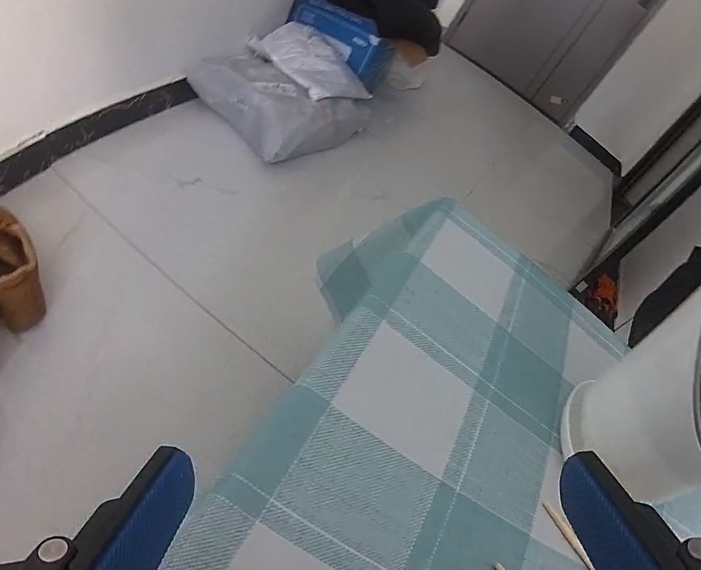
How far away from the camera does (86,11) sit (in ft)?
2.00

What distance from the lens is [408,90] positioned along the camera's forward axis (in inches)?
62.79

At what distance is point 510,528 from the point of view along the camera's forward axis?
221mm

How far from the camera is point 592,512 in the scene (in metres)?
0.08

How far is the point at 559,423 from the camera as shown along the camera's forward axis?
0.950 ft

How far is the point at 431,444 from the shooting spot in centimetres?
23.8

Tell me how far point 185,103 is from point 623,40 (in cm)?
210.0

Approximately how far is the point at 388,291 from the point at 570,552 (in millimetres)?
212

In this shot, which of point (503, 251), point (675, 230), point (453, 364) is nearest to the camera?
point (453, 364)

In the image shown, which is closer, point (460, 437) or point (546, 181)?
point (460, 437)

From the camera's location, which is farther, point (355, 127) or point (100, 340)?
point (355, 127)

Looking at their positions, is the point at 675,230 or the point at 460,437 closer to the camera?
the point at 460,437

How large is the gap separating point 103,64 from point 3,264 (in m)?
0.47

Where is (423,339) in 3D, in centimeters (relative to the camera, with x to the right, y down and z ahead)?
(4.6, 3.4, 28.4)

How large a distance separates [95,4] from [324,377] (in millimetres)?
833

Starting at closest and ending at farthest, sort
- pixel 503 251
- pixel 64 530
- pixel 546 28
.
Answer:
pixel 503 251, pixel 64 530, pixel 546 28

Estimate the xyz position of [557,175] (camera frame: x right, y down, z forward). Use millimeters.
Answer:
(861, -480, 1715)

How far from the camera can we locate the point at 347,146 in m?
1.18

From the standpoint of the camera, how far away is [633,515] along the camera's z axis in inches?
2.67

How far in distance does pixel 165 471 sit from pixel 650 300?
83.7 cm

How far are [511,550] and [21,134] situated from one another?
0.97 metres

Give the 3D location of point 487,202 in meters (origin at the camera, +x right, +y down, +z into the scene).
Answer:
(0.408, -0.255, 1.302)

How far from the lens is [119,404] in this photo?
570 millimetres
